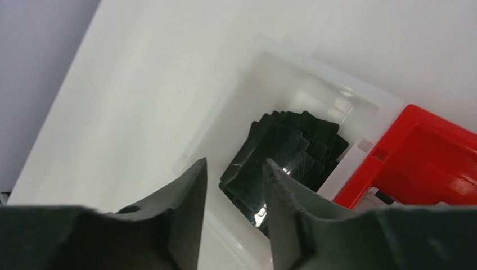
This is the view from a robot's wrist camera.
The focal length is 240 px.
From the hand's current position, the white bin at [292, 84] is to the right.
Along the camera's viewing axis, the white bin at [292, 84] is twenty-five centimetres out.
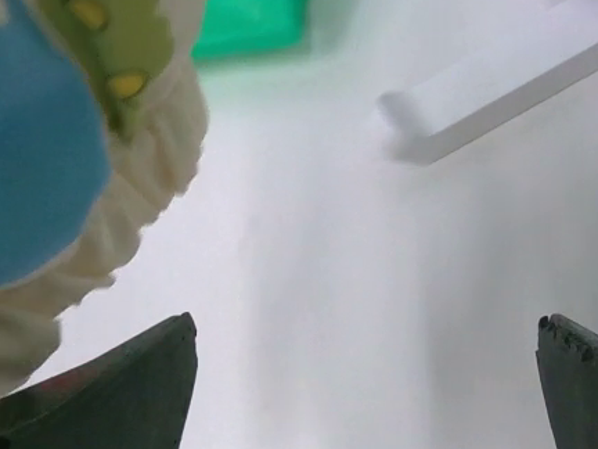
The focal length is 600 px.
From the hand's current position, the white bar at [536, 82] is to the right.
Along the camera's viewing axis, the white bar at [536, 82] is twenty-seven centimetres out.
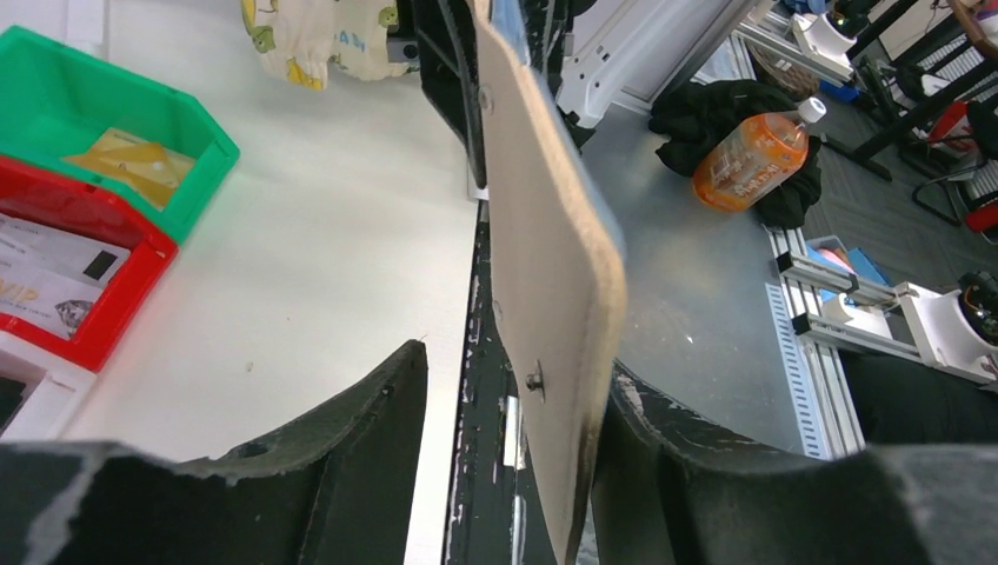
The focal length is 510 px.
From the hand's current position, the red bin at [107, 217] is to the left.
Along the camera's viewing axis, the red bin at [107, 217] is forty centimetres out.
